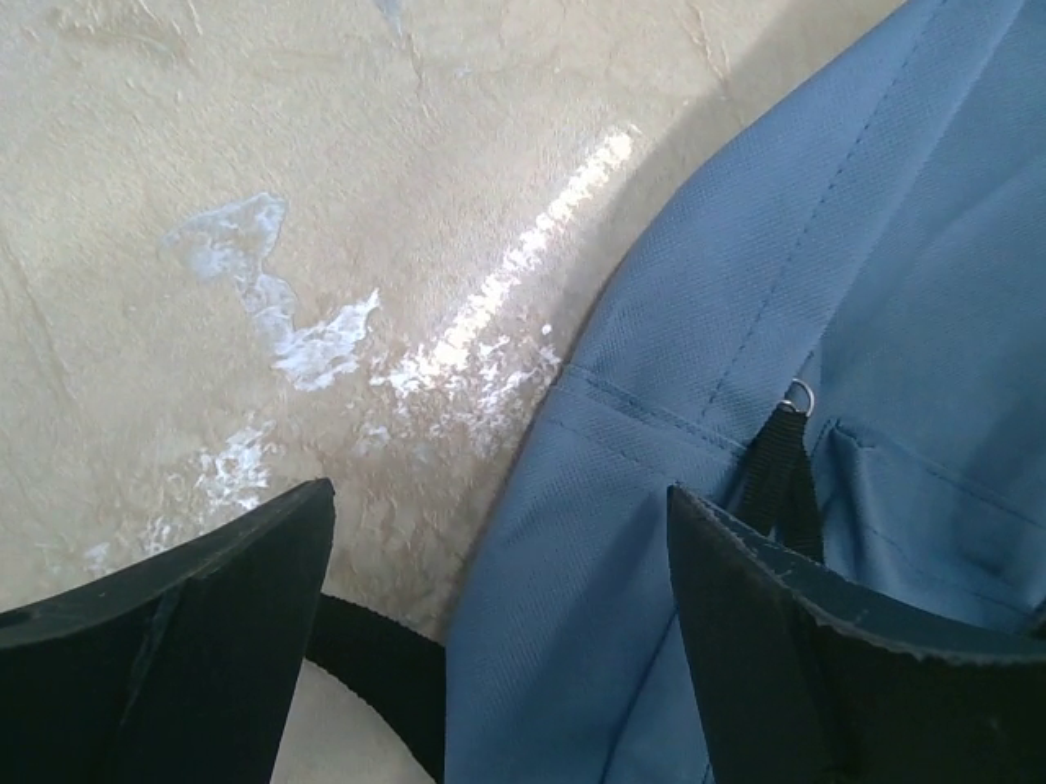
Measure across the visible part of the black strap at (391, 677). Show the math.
Physical span ≈ 2.2 cm
Endpoints: (368, 703), (429, 639)
Span in pixels = √((429 - 368)² + (703 - 639)²) = 88 px
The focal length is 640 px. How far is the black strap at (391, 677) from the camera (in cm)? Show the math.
Depth = focal length × physical span / span in pixels = 640 × 2.2 / 88 = 16.0 cm
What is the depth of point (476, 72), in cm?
18.3
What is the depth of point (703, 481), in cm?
15.6
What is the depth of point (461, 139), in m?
0.18
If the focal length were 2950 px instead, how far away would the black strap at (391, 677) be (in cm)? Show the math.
Depth = focal length × physical span / span in pixels = 2950 × 2.2 / 88 = 73.8 cm
